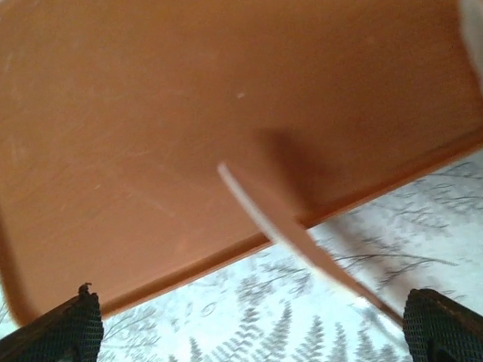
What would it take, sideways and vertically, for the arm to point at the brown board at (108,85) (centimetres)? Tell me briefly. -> Go 9.8 centimeters to the left and 2.7 centimeters up.
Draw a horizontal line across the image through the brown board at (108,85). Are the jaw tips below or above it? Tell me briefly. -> In the image, the jaw tips are below the brown board at (108,85).
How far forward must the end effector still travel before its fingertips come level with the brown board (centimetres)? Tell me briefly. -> Roughly 18.1 centimeters.
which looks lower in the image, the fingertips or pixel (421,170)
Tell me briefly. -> The fingertips are lower in the image.
